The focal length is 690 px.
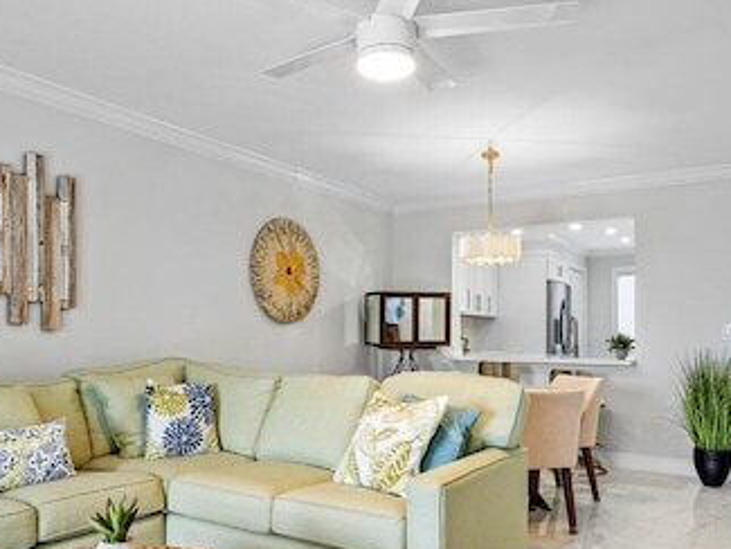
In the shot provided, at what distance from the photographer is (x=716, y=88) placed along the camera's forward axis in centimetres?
375

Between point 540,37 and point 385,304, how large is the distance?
3.44 meters

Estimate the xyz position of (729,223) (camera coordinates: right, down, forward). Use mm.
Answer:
(2772, -368, 5329)

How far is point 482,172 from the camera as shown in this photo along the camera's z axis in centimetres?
560

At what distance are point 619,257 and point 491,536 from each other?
749cm

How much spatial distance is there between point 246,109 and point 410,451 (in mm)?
2359

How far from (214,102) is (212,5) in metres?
1.20

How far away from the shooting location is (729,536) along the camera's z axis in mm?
3760

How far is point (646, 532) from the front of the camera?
3845mm

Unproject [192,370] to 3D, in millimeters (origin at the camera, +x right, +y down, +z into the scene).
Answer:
(-1031, 578, 4077)

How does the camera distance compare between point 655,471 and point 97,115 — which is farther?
point 655,471

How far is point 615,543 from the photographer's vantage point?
364 centimetres

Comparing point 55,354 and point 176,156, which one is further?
point 176,156

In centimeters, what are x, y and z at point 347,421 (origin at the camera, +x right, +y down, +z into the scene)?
(-9, 72, 331)

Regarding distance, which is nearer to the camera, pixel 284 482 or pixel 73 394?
pixel 284 482

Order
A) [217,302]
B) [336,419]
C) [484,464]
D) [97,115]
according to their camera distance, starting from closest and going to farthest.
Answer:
1. [484,464]
2. [336,419]
3. [97,115]
4. [217,302]

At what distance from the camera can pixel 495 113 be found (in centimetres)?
417

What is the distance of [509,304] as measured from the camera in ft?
27.8

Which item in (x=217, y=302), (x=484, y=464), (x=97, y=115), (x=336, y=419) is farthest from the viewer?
(x=217, y=302)

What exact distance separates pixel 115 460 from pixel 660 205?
14.7ft

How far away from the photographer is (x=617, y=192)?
581 cm

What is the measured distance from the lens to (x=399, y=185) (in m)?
6.14

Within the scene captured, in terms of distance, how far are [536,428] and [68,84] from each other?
3240mm
